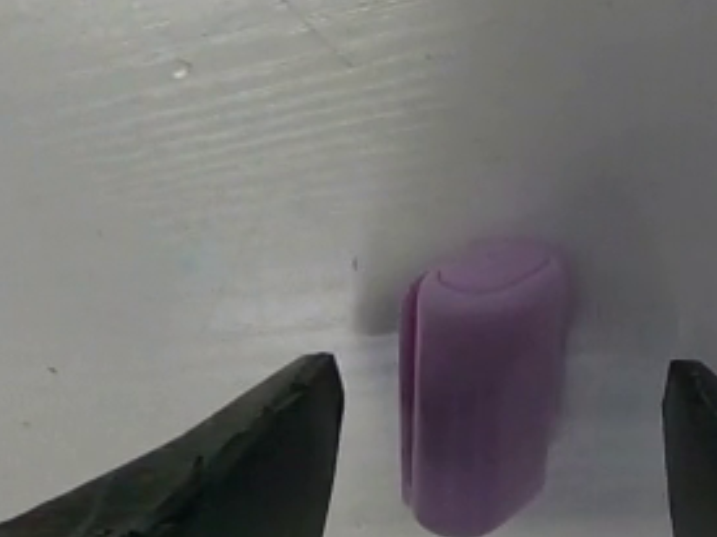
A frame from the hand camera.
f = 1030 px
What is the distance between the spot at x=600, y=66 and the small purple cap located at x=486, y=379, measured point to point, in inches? 2
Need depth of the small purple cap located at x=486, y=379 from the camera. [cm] 14
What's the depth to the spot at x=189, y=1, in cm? 15
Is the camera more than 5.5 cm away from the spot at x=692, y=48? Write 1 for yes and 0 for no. 1
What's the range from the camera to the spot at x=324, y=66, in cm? 14
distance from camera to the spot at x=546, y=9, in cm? 13
